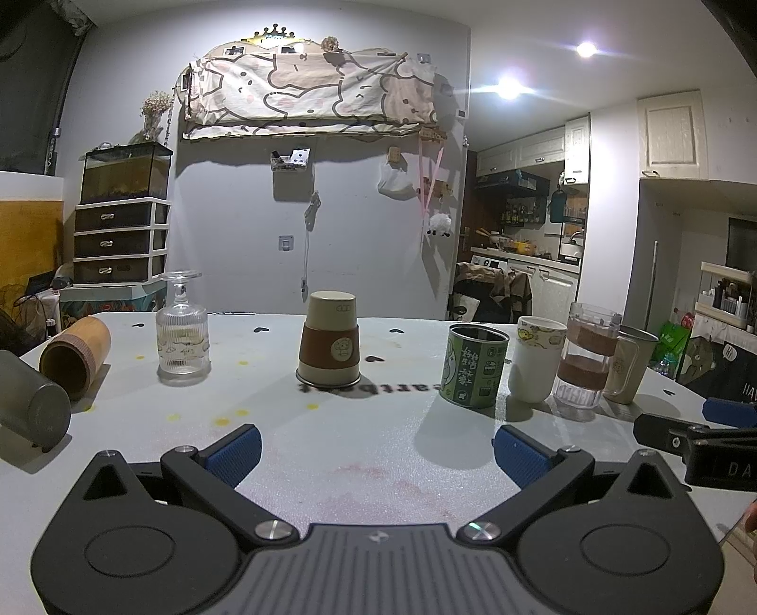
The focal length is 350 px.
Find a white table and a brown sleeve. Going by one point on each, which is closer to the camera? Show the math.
White table: pixel (378, 455), depth ≈ 29.1 cm
Brown sleeve: pixel (329, 338), depth ≈ 39.8 cm
Comparison: 29.1 < 39.8
Closer: white table
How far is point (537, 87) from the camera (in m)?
1.50
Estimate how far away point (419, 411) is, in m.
0.37
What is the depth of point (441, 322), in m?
0.76
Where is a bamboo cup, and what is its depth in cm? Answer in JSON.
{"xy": [75, 357], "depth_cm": 29.5}
